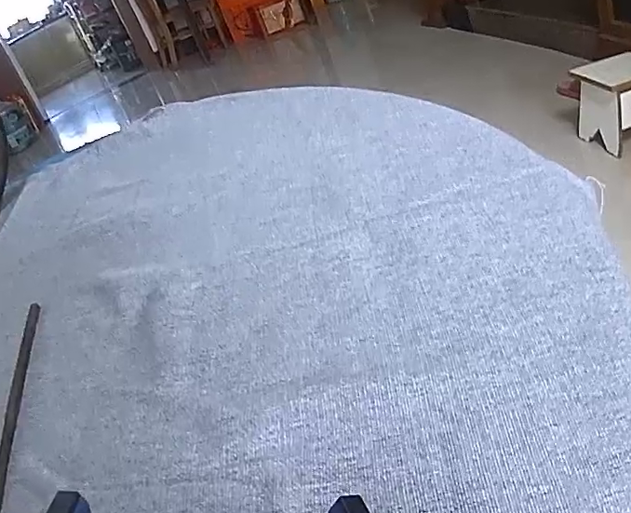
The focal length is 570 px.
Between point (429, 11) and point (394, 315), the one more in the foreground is point (394, 315).
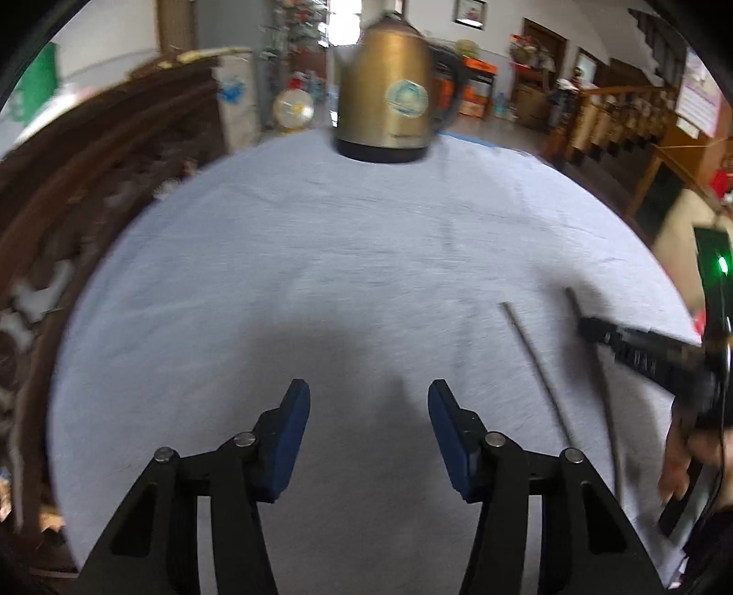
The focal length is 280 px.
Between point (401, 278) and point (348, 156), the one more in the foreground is point (401, 278).
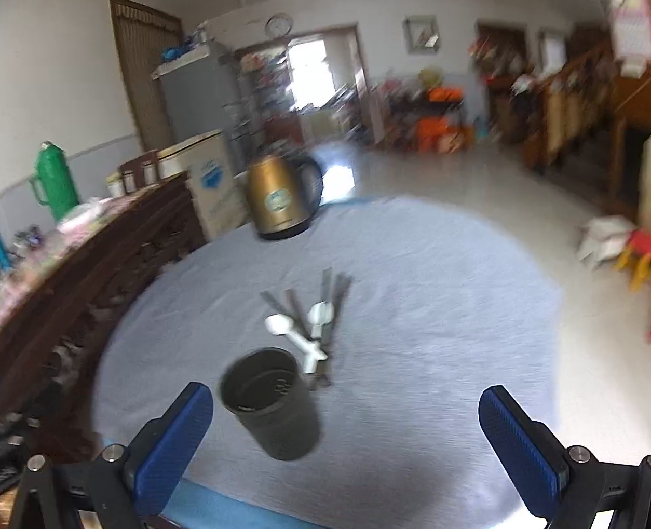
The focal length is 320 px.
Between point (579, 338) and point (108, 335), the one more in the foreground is point (108, 335).
